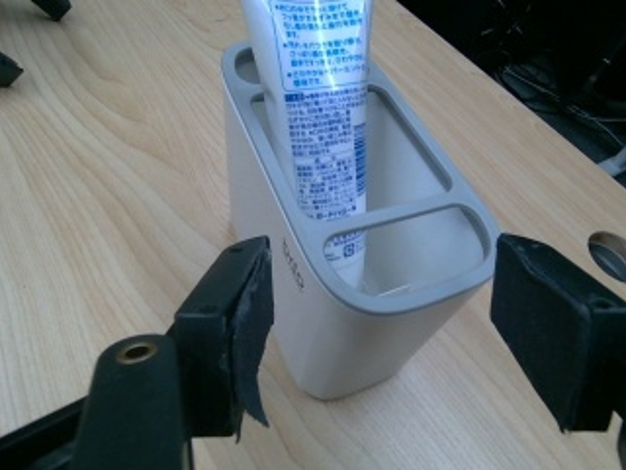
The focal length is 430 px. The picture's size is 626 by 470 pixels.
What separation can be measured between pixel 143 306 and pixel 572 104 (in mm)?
1883

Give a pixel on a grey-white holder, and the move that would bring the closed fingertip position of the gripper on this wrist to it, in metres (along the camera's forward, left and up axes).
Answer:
(347,304), offset (0.021, 0.008, -0.013)

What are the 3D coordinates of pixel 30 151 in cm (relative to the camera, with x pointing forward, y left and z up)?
(29.4, 18.5, 5.5)

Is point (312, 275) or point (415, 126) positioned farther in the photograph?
point (415, 126)

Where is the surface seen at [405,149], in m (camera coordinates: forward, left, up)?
(0.202, -0.045, 0.041)

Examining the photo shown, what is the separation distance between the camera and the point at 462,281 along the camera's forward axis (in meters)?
0.14

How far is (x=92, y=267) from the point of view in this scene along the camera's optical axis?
251 mm

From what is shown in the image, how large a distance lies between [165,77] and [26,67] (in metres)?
0.10

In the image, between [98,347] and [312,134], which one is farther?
[98,347]

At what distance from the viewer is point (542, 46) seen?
176.1 centimetres

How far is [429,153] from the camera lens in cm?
18.4

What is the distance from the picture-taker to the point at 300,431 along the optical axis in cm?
21.3

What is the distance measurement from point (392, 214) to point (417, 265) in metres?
0.06

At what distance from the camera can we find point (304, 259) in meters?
0.14

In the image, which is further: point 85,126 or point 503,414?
point 85,126

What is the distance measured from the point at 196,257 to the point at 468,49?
161.5cm

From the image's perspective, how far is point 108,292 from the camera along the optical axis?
0.24m

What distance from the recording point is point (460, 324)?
0.26m
